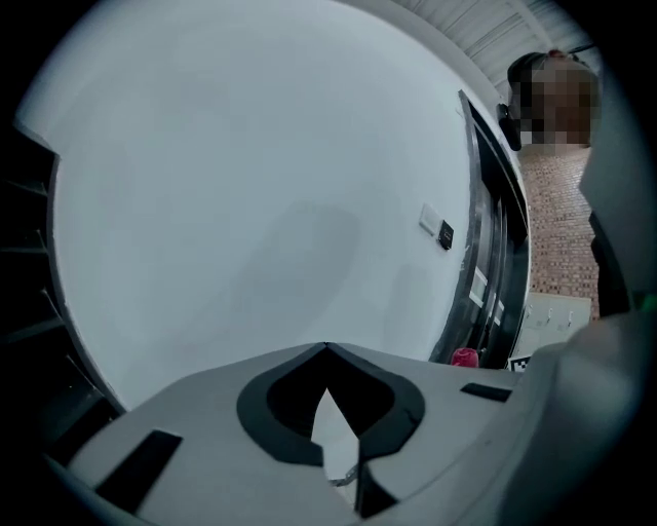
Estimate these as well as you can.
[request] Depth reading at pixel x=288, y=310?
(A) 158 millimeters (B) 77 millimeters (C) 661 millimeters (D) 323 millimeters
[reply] (D) 323 millimeters
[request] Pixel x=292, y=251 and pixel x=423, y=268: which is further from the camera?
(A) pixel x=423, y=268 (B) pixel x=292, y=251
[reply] (A) pixel x=423, y=268
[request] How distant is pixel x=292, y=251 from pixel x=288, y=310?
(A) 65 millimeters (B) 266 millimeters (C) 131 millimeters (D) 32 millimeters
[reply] (C) 131 millimeters
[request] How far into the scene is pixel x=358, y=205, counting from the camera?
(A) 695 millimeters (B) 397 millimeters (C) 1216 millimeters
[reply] (B) 397 millimeters
